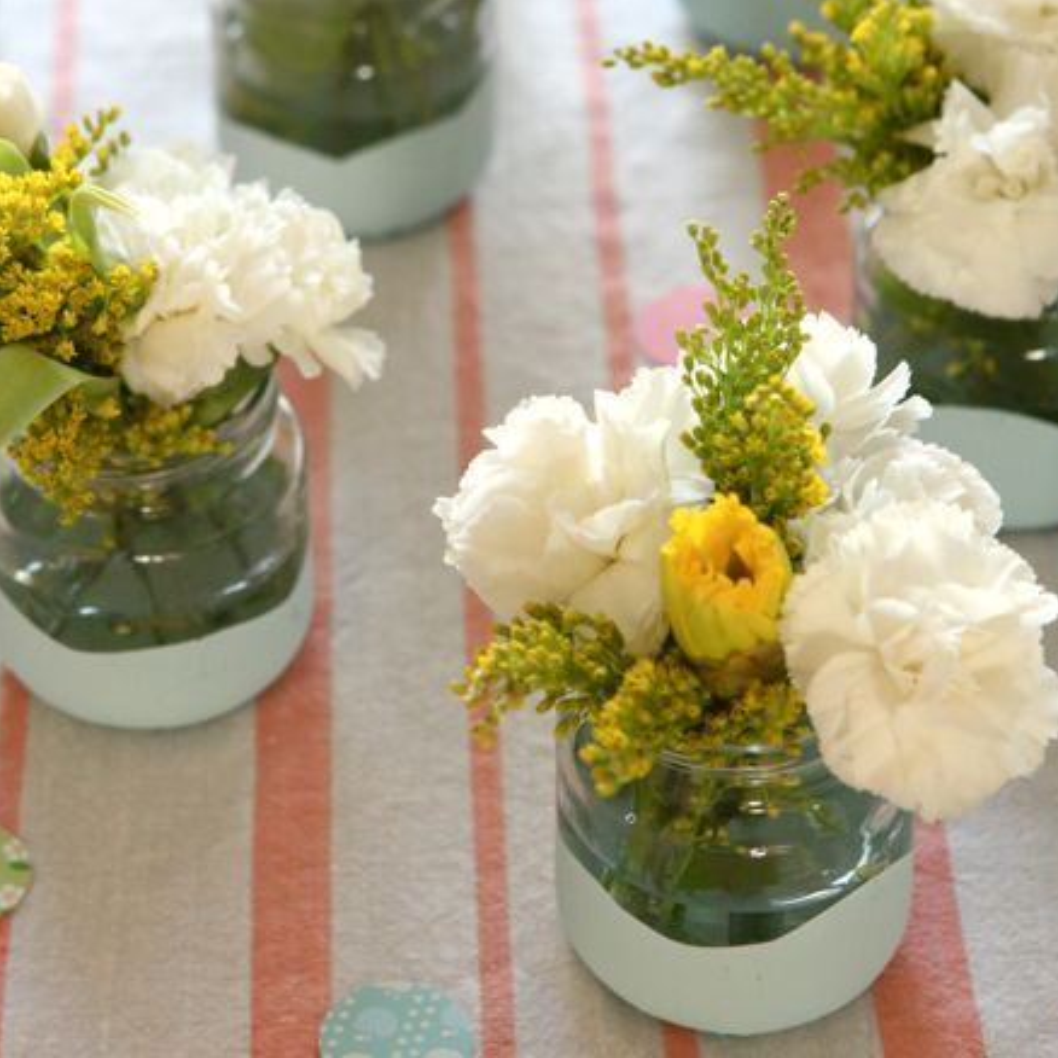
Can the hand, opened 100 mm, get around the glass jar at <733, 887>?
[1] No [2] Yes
2
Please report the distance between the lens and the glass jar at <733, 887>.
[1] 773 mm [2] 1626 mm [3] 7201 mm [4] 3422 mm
1
